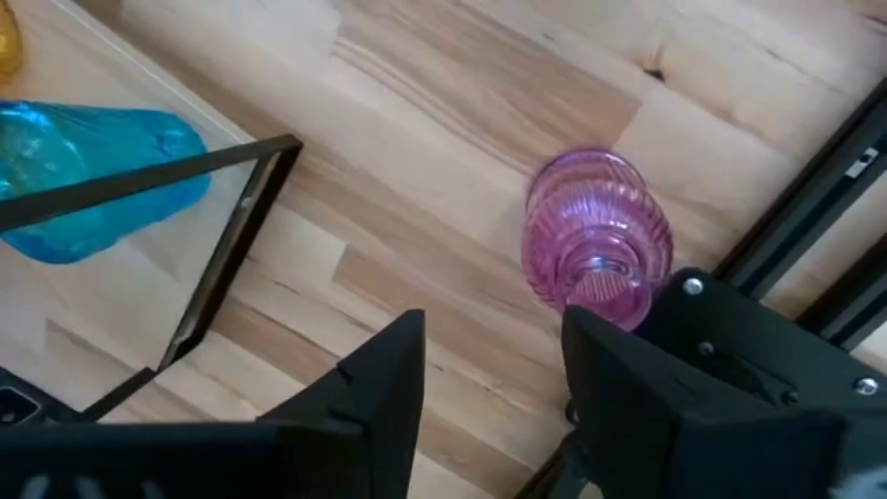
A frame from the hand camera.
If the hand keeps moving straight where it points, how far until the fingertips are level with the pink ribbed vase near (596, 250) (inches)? 2.2in
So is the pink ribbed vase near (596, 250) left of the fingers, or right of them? Right
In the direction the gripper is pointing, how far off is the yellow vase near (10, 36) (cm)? 17.6cm
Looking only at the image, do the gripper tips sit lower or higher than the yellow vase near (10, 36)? Lower
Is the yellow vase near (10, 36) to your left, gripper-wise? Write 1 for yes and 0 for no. 1
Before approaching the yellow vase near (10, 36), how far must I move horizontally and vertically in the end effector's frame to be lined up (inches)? Left by 10.0in and up by 3.1in
